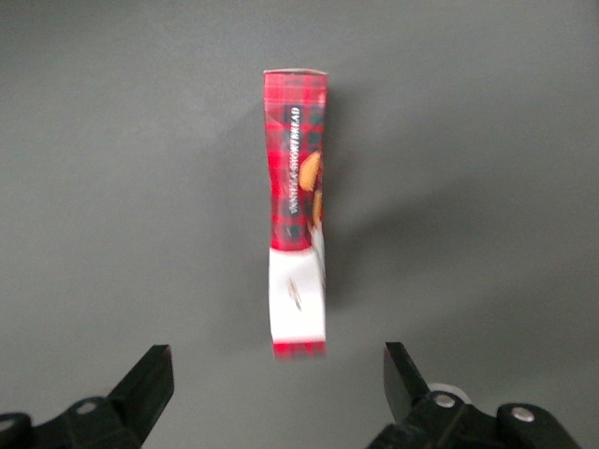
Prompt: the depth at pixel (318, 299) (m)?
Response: Around 0.269 m.

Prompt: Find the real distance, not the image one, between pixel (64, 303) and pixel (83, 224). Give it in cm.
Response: That's roughly 9.0 cm.

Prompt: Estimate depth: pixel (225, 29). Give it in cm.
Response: 30.1 cm, roughly.

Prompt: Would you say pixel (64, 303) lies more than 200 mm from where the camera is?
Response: yes

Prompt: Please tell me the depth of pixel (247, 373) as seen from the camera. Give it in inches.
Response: Approximately 15.5 in.

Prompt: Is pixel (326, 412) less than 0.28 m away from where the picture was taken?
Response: no

